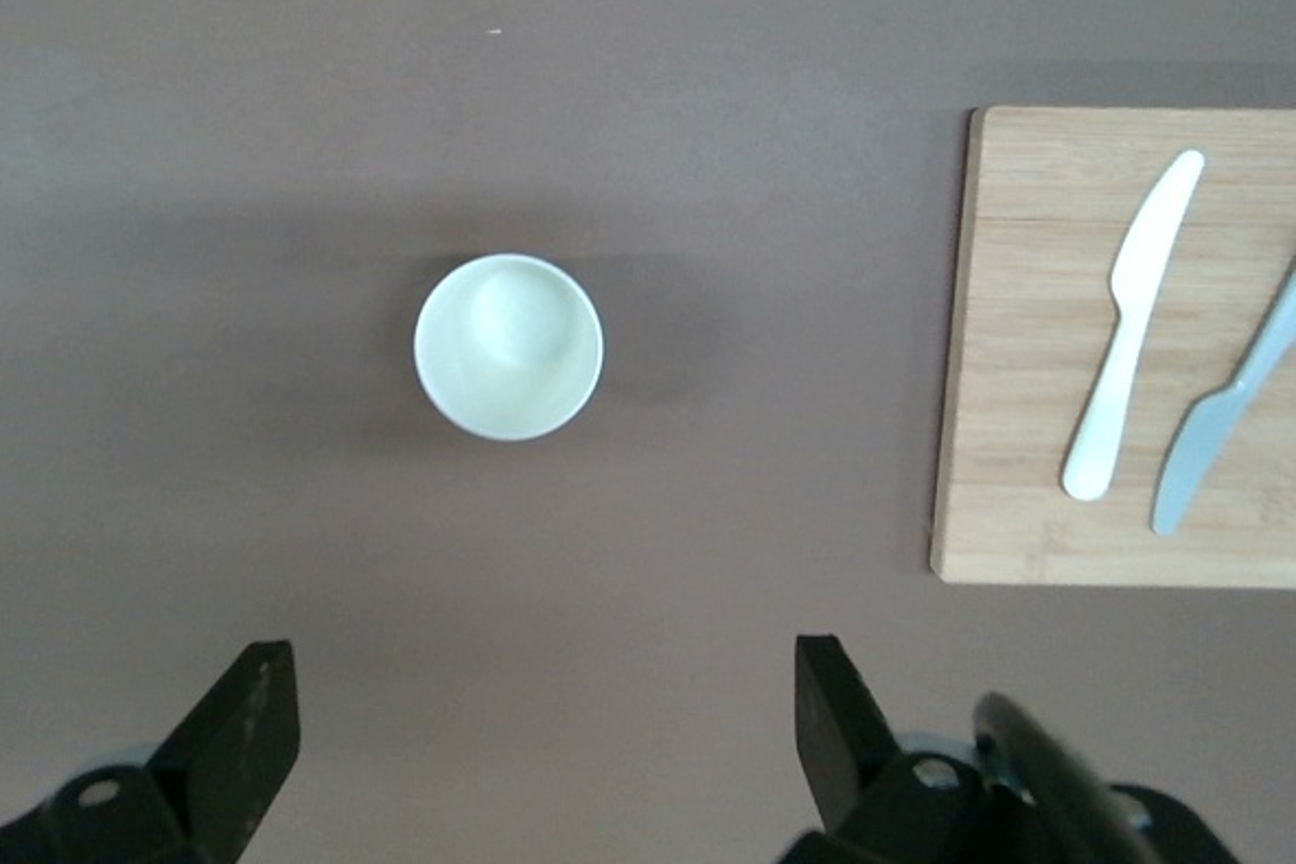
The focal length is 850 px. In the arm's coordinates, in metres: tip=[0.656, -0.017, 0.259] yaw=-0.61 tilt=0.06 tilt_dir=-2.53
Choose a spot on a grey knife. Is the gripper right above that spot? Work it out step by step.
Grey knife: pixel (1220, 429)
Going straight down, the gripper lands at: (578, 412)
Error right in the image ≈ 0.312 m
Error up in the image ≈ -0.029 m
Image right, in the arm's axes = (cos(yaw), sin(yaw)) = (cos(-0.61), sin(-0.61)) = (0.820, -0.573)
Image up, in the arm's axes = (-sin(yaw), cos(yaw)) = (0.573, 0.820)
Move = error right × image right + error up × image up = 0.312 × (0.820, -0.573) + (-0.029) × (0.573, 0.820) = (0.239, -0.203) m
New position = tip + move = (0.656, -0.017) + (0.239, -0.203) = (0.895, -0.220) m
Distance to move = √(0.239² + (-0.203)²) = 0.314 m
Lined up (within 0.02 m)? 0.314 ≥ 0.02, so no
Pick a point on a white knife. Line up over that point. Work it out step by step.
White knife: pixel (1126, 364)
Going straight down, the gripper lands at: (578, 412)
Error right in the image ≈ 0.262 m
Error up in the image ≈ 0.005 m
Image right, in the arm's axes = (cos(yaw), sin(yaw)) = (cos(-0.61), sin(-0.61)) = (0.820, -0.573)
Image up, in the arm's axes = (-sin(yaw), cos(yaw)) = (0.573, 0.820)
Move = error right × image right + error up × image up = 0.262 × (0.820, -0.573) + 0.005 × (0.573, 0.820) = (0.218, -0.146) m
New position = tip + move = (0.656, -0.017) + (0.218, -0.146) = (0.874, -0.163) m
Distance to move = √(0.218² + (-0.146)²) = 0.262 m
Lined up already (within 0.02 m)? 0.262 ≥ 0.02, so no
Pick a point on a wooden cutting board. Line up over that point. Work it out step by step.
Wooden cutting board: pixel (1034, 364)
Going straight down, the gripper lands at: (578, 412)
Error right in the image ≈ 0.218 m
Error up in the image ≈ 0.005 m
Image right, in the arm's axes = (cos(yaw), sin(yaw)) = (cos(-0.61), sin(-0.61)) = (0.820, -0.573)
Image up, in the arm's axes = (-sin(yaw), cos(yaw)) = (0.573, 0.820)
Move = error right × image right + error up × image up = 0.218 × (0.820, -0.573) + 0.005 × (0.573, 0.820) = (0.182, -0.121) m
New position = tip + move = (0.656, -0.017) + (0.182, -0.121) = (0.838, -0.138) m
Distance to move = √(0.182² + (-0.121)²) = 0.219 m
Lined up already (within 0.02 m)? 0.219 ≥ 0.02, so no
